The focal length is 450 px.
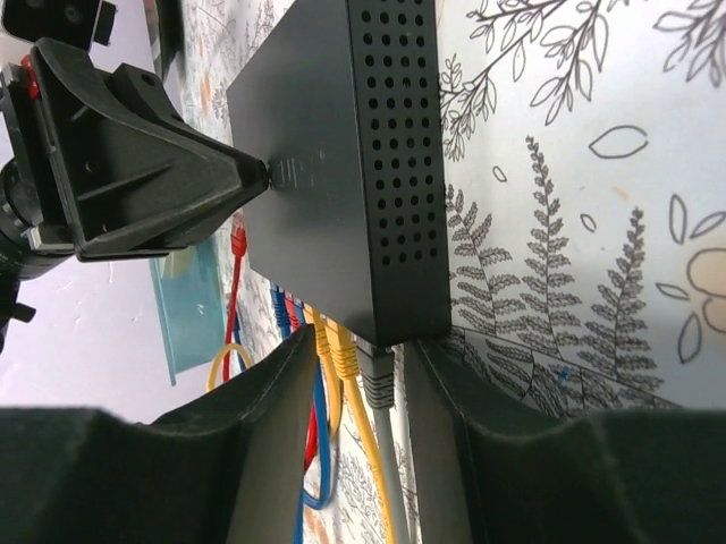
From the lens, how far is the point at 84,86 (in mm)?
197

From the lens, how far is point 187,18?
1.552ft

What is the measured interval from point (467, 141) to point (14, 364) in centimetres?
82.4

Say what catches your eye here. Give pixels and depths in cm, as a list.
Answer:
- switch (330, 170): 13.0 cm
- grey plug (380, 380): 15.2 cm

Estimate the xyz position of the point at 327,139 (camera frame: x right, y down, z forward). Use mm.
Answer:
(-10, -40, 129)

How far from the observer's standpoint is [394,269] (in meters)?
0.121

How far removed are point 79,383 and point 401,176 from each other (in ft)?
2.631

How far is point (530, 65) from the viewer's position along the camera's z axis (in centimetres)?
9.1

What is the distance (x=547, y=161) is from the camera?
91 mm

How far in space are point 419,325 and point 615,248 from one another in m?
0.058

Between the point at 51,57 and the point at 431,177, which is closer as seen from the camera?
the point at 431,177

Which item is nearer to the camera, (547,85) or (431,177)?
(547,85)

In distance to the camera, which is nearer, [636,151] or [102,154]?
[636,151]

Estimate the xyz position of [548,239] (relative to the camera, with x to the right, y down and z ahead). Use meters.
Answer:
(0.039, -0.008, 0.095)

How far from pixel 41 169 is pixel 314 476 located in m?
0.248

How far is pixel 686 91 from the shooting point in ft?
0.218

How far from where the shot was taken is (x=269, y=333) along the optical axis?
36.8cm

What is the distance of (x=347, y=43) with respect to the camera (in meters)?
0.107
